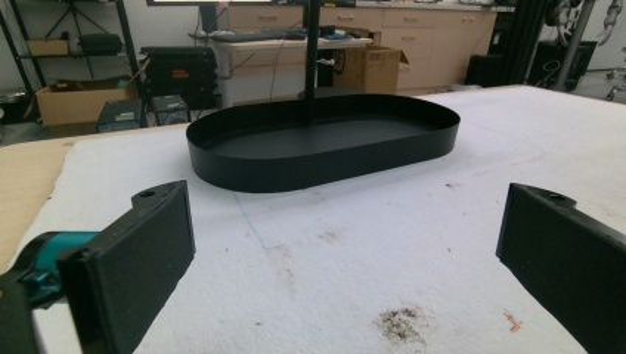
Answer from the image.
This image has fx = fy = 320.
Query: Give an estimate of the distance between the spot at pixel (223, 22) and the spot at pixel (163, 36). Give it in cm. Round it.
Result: 75 centimeters
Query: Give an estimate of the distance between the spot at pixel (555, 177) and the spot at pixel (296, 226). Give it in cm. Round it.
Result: 25 centimeters
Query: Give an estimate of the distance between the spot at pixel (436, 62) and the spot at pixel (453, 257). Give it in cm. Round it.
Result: 328 centimeters
